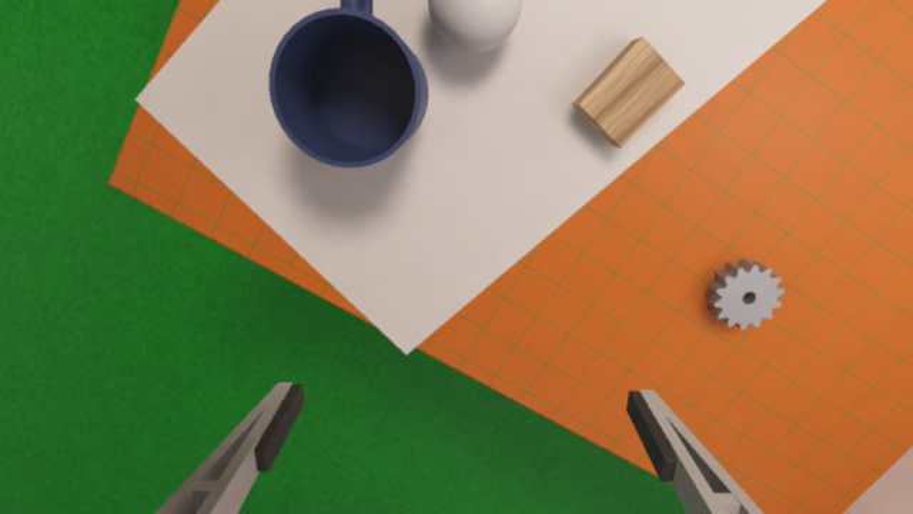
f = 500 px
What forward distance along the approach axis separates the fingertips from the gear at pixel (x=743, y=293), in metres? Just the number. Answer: 0.256
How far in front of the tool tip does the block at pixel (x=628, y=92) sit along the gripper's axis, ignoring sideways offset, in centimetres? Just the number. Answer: 25.3
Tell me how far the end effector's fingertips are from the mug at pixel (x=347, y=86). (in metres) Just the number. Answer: 0.283
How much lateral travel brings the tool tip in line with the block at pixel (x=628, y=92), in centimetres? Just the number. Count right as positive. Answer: 10.4
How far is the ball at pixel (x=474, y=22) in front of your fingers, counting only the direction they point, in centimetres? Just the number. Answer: 21.9
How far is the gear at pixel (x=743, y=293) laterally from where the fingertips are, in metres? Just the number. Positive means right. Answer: 0.207
